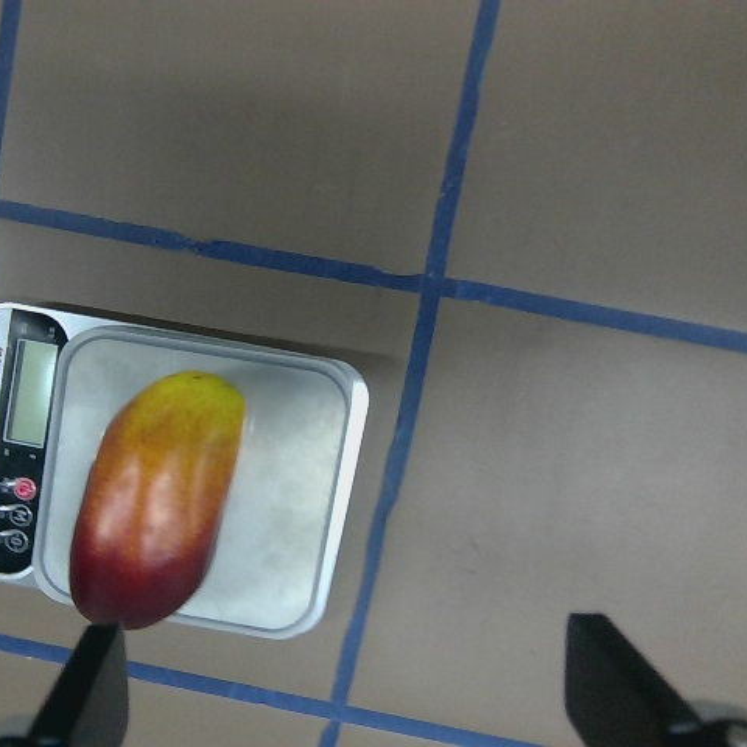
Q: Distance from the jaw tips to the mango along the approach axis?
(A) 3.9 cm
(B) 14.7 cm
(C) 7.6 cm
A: (B)
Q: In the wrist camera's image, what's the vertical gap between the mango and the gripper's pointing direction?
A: Up 0.7 cm.
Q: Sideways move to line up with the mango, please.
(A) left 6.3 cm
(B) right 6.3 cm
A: (A)
